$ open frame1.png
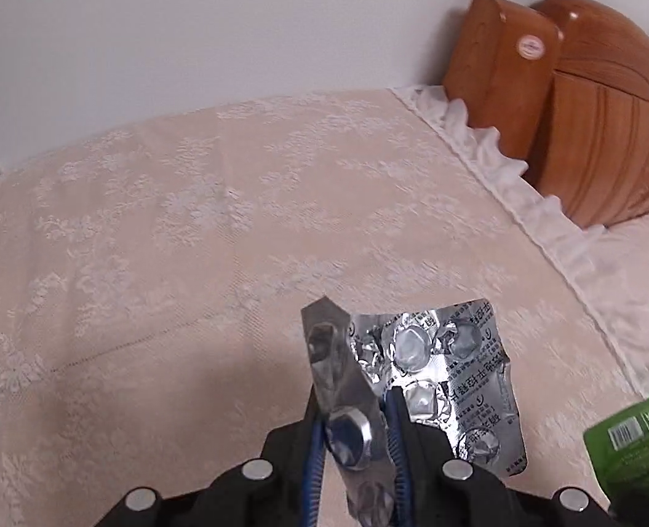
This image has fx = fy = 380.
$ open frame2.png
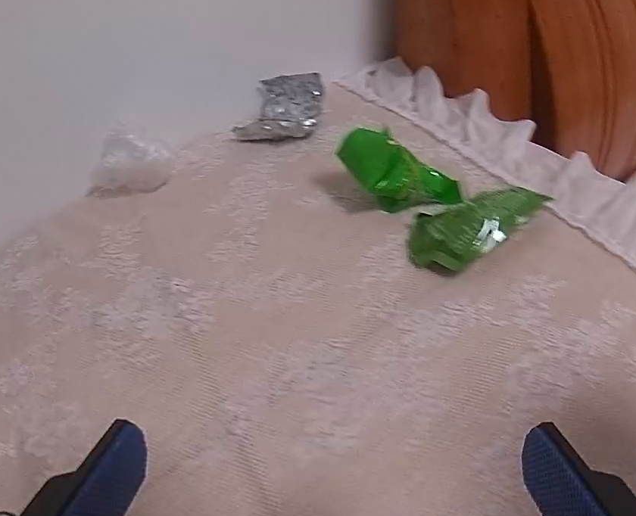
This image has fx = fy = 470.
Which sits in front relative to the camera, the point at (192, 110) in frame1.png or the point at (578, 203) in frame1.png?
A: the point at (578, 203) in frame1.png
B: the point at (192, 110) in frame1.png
B
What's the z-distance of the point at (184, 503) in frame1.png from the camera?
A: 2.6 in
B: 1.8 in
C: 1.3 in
A
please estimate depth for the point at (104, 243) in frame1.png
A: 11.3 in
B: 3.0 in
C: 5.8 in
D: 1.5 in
A
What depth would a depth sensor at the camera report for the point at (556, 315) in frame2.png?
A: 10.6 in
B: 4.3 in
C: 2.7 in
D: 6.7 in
A
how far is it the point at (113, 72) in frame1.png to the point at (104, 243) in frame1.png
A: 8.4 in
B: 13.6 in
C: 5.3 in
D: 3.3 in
A
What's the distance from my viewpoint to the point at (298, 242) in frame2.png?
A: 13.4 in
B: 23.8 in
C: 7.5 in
A
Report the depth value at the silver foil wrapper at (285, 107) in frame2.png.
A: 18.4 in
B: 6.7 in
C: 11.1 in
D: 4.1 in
A
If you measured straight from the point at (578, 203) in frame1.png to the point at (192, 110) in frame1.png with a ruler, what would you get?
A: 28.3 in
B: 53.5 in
A
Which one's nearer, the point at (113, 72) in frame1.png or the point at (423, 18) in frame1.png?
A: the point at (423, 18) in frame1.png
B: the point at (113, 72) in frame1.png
B
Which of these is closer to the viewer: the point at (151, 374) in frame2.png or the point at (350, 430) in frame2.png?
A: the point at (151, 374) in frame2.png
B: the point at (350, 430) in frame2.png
B
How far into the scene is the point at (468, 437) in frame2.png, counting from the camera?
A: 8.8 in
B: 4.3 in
A
